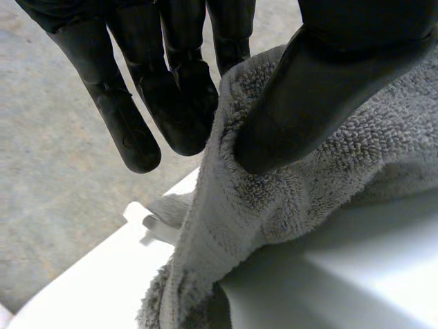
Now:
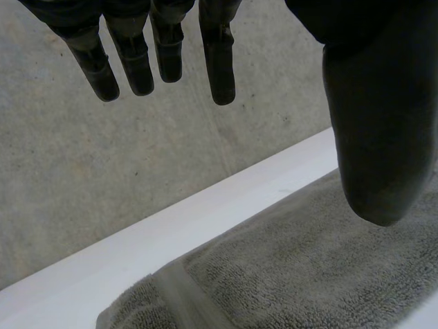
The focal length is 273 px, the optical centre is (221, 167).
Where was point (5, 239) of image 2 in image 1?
[25, 244]
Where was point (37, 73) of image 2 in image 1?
[8, 66]
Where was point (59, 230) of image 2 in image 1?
[76, 225]
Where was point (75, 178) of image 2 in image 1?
[78, 169]
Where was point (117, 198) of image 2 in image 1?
[127, 181]
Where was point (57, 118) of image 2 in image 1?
[43, 110]
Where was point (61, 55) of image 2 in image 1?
[29, 41]
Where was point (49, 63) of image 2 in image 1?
[18, 53]
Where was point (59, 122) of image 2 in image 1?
[47, 114]
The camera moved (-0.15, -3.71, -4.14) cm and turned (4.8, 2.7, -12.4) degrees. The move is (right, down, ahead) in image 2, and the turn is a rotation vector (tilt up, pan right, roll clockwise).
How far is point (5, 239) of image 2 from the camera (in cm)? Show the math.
Same point in image 1: (25, 244)
Lens distortion: small
Corrected for the turn = (25, 244) rotated by (-4.8, -2.7, 12.4) degrees = (-15, 224)
Shift in x = -15 - 5 = -20 px
Pixels from centre = -15 - 221 = -236 px
Depth = (focal length * move right - pixels from centre * move ahead) / shift = (273 * (-0.15) - (-236) * (-4.14)) / (-20) = (-40.95 - 977.04) / (-20) = -1017.99 / (-20) = 50.9 cm
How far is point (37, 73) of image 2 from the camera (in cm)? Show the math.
Same point in image 1: (8, 66)
Lens distortion: small
Corrected for the turn = (8, 66) rotated by (-4.8, -2.7, 12.4) degrees = (19, 44)
Shift in y = 44 - 73 = -29 px
Pixels from centre = 44 - 167 = -123 px
Depth = (focal length * move down - pixels from centre * move ahead) / shift = (273 * (-3.71) - (-123) * (-4.14)) / (-29) = (-1012.83 - 509.22) / (-29) = -1522.05 / (-29) = 52.5 cm
